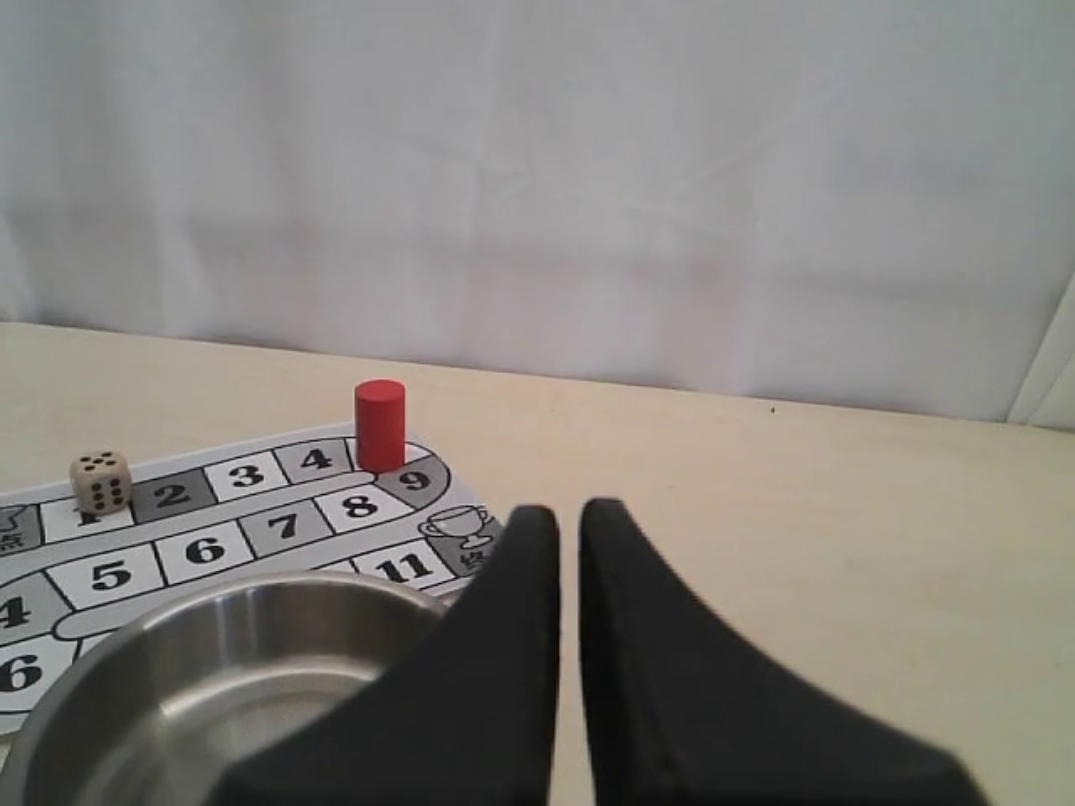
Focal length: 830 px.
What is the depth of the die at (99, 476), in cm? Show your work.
True size ≈ 3.7 cm
Endpoints: (92, 454), (112, 513)
Apparent size = √((112 − 92)² + (513 − 454)²) = 62 px
Distance from the camera = focal length × true size ÷ apparent size = 830 × 3.7 ÷ 62 = 49.5 cm
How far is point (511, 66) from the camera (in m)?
0.624
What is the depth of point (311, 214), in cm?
69.0
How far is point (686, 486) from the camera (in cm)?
57.4
